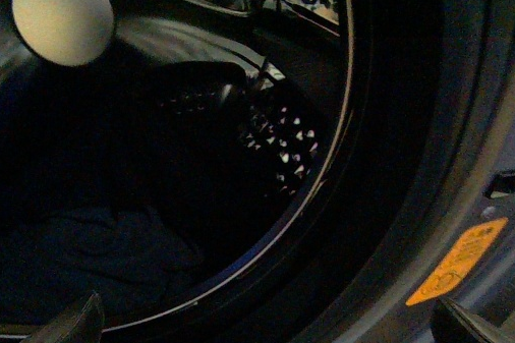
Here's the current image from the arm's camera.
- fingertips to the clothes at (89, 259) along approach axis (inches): 8.9
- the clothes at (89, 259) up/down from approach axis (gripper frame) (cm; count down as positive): 13.5
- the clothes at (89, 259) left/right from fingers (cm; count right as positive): -13.2
